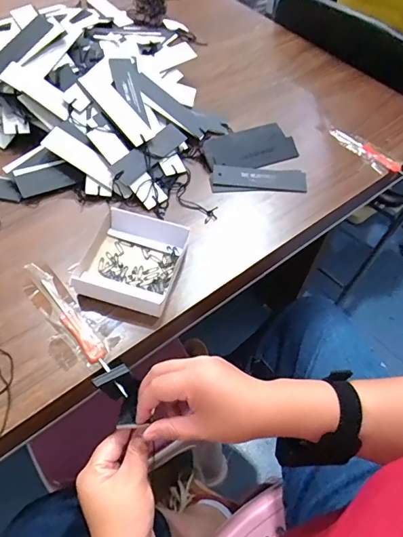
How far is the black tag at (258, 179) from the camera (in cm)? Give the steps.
Endpoints: (210, 178), (306, 181)
Physical span ≈ 13.1 cm
Span in pixels = √((306 - 210)² + (181 - 178)²) = 96 px
Focal length ≈ 410 px
Distance = focal length · physical span / span in pixels = 410 · 13.1 / 96 = 55.9 cm
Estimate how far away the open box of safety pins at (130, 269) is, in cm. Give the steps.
Endpoints: (86, 252), (177, 279)
Physical span ≈ 10.3 cm
Span in pixels = √((177 - 86)² + (279 - 252)²) = 95 px
Distance = focal length · physical span / span in pixels = 410 · 10.3 / 95 = 44.5 cm
